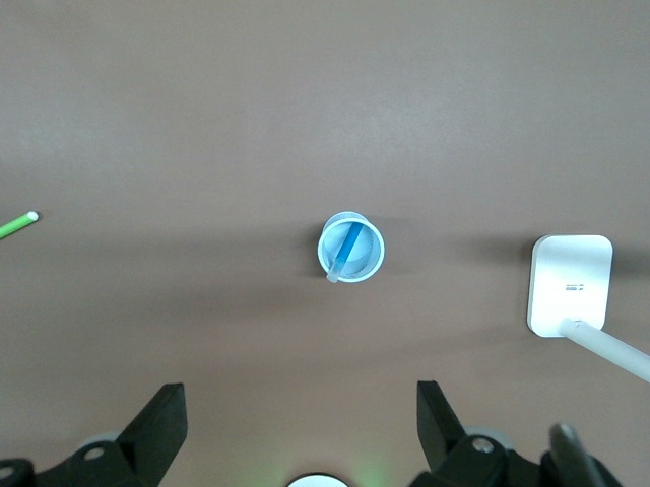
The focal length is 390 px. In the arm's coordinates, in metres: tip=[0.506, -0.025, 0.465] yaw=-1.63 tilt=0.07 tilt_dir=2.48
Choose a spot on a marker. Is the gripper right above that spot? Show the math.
Marker: at (346, 250)
Where the gripper would land: (328, 234)
Gap right in the image ≈ 0.027 m
Gap up in the image ≈ -0.019 m
Image right, in the arm's axes = (cos(yaw), sin(yaw)) = (cos(-1.63), sin(-1.63)) = (-0.059, -0.998)
Image up, in the arm's axes = (-sin(yaw), cos(yaw)) = (0.998, -0.059)
Move = gap right · image right + gap up · image up = 0.027 · (-0.059, -0.998) + (-0.019) · (0.998, -0.059) = (-0.021, -0.026) m
Goal = tip + move = (0.506, -0.025) + (-0.021, -0.026) = (0.485, -0.051) m
Length of the move = √((-0.021)² + (-0.026)²) = 0.033 m
Lined up (within 0.02 m)? 0.033 ≥ 0.02, so no
